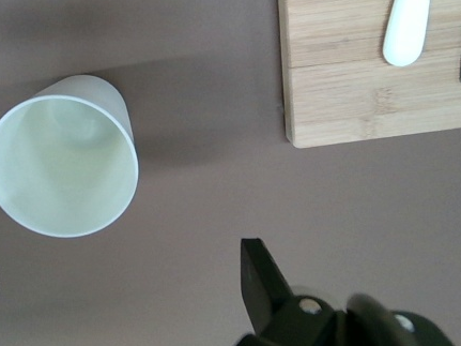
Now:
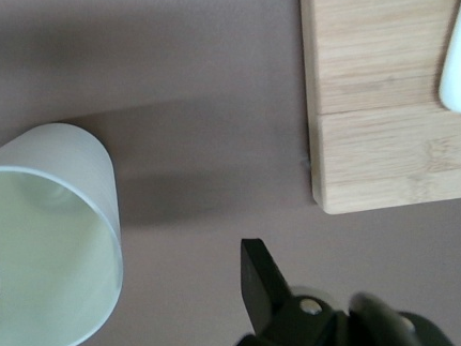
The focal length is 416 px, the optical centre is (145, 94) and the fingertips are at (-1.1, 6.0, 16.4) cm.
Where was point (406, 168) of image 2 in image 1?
[358, 111]
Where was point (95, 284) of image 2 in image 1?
[117, 190]
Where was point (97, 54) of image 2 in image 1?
[116, 21]
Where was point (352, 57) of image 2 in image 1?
[315, 22]
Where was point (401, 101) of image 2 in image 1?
[354, 57]
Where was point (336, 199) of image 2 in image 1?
[303, 136]
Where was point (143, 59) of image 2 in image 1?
[152, 24]
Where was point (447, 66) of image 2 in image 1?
[389, 30]
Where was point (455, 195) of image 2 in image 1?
[396, 133]
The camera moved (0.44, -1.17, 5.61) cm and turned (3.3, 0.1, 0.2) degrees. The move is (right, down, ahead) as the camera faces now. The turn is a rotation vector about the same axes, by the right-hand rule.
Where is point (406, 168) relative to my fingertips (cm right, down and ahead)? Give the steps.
Match in image 1: (358, 111)
Lens distortion: small
With the camera's turn undone = (358, 111) rotated by (-3.3, -0.1, -0.2) degrees = (358, 134)
Shift in x = 358 - 406 = -48 px
Pixels from centre = 358 - 145 = 213 px
Depth = (focal length × move right - pixels from centre × move ahead) / shift = (416 × 0.44 - 213 × 5.61) / (-48) = (183.04 - 1194.93) / (-48) = -1011.89 / (-48) = 21.1 cm
Right of the camera ≈ 13.5 cm
Down from the camera ≈ 3.8 cm
From the fingertips = (right, down, depth) - fingertips = (13.5, 3.8, 21.1) - (-1.1, 6.0, 16.4) = (14.6, -2.2, 4.7) cm
Between the fingers? no
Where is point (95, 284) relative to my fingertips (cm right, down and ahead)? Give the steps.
Match in image 1: (117, 190)
Lens distortion: small
With the camera's turn undone = (117, 190) rotated by (-3.3, -0.1, -0.2) degrees = (116, 216)
Shift in y = 216 - 284 = -68 px
Pixels from centre = 216 - 94 = 122 px
Depth = (focal length × move down - pixels from centre × move ahead) / shift = (416 × (-1.17) - 122 × 5.61) / (-68) = (-486.72 - 684.42) / (-68) = -1171.14 / (-68) = 17.2 cm
Right of the camera = (x - centre x) × depth / focal length = (95 - 145) × 17.2 / 416 = -2.1 cm
Down from the camera = (y - centre y) × depth / focal length = (284 - 94) × 17.2 / 416 = 7.9 cm
From the fingertips = (right, down, depth) - fingertips = (-2.1, 7.9, 17.2) - (-1.1, 6.0, 16.4) = (-1.0, 1.9, 0.8) cm
Between the fingers? no
